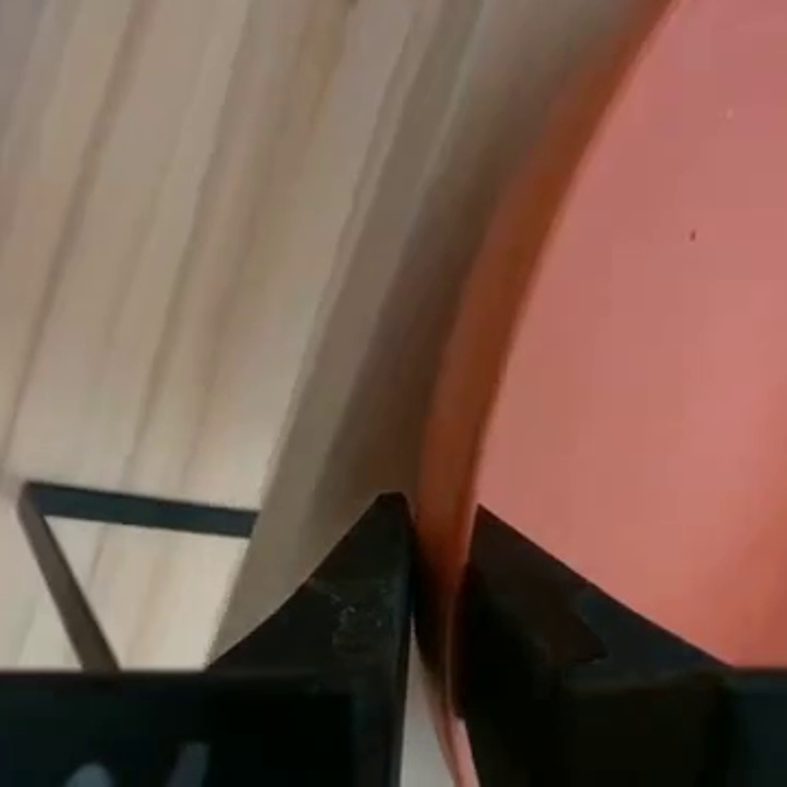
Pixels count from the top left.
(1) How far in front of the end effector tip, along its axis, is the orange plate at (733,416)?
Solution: In the pointing direction, the distance still to close between the jaws and the orange plate is 1.9 inches.
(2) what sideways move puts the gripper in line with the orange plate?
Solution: The lateral shift required before the jaws line up with the orange plate is 2.8 inches to the right.
